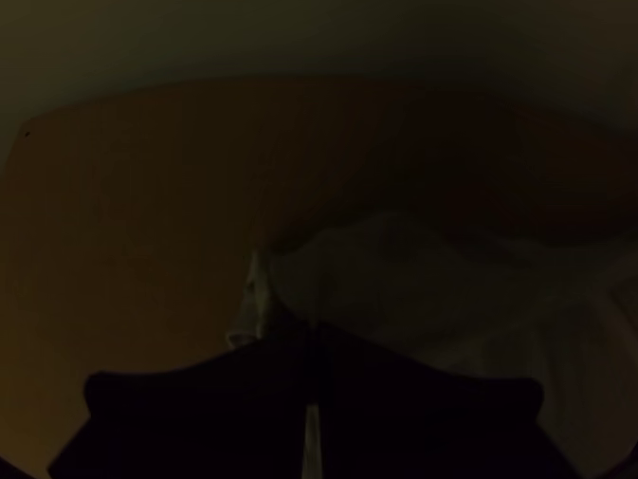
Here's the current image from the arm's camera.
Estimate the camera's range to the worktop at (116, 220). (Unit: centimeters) 23.3 centimeters
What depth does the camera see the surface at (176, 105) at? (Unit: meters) 0.290 meters
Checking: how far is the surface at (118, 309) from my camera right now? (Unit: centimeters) 20.3 centimeters
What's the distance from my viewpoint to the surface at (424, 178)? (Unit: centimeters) 27.7 centimeters
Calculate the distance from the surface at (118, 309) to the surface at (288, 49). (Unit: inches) 11.7 inches
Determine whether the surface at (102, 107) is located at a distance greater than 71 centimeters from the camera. no
